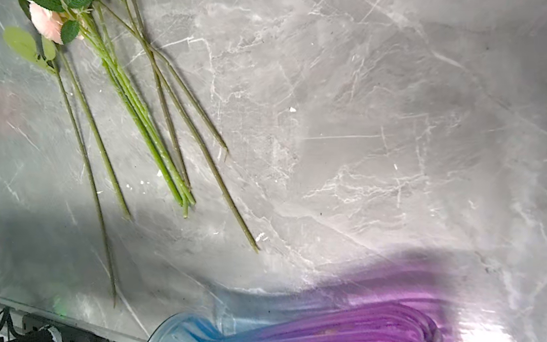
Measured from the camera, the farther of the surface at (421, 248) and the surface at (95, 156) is the surface at (95, 156).
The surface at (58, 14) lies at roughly 42.2 centimeters from the camera.
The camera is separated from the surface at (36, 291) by 53.4 centimeters.
